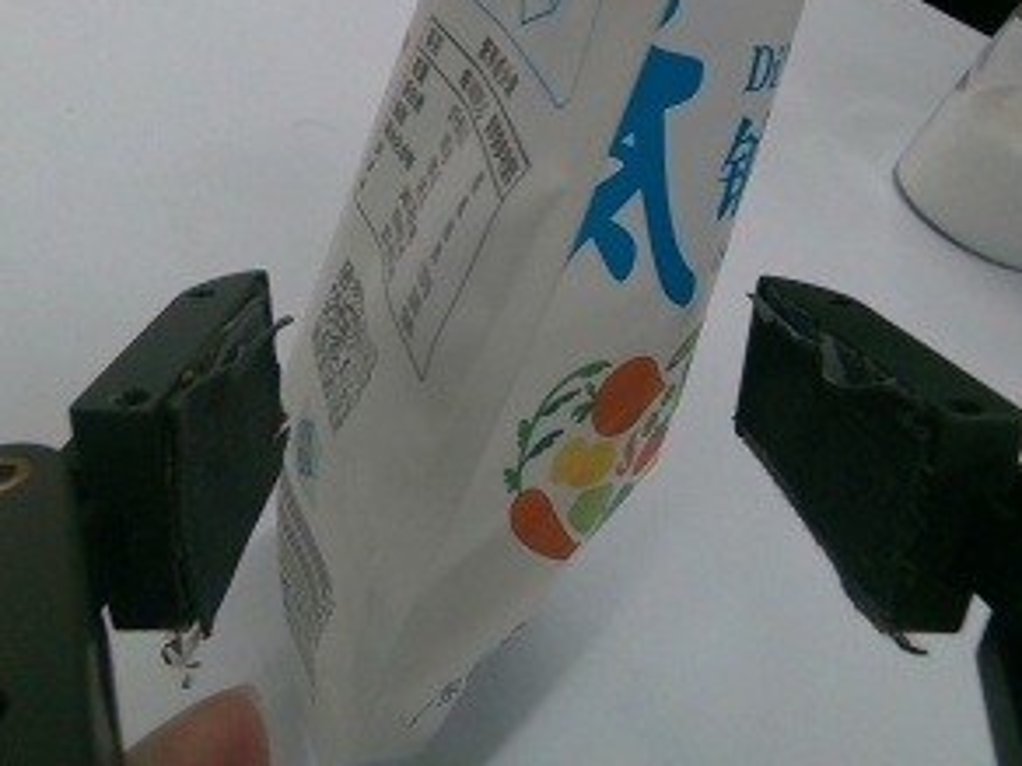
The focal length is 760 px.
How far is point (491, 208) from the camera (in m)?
0.08
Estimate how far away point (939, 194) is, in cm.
30.2
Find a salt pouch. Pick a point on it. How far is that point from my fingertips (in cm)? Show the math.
Where the fingertips would meet: at (529, 360), depth ≈ 11.2 cm
Salt pouch: at (428, 494), depth ≈ 9.1 cm
Forward = object depth − fingertip depth = 9.1 − 11.2 = -2.1 cm
Right of the fingertips ≈ -1.4 cm
Down from the fingertips ≈ 1.6 cm
Straight-line distance = √(forward² + right² + down²) = √((-2.1)² + (-1.4)² + 1.6²) = 3.0 cm
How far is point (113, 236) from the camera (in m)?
0.21
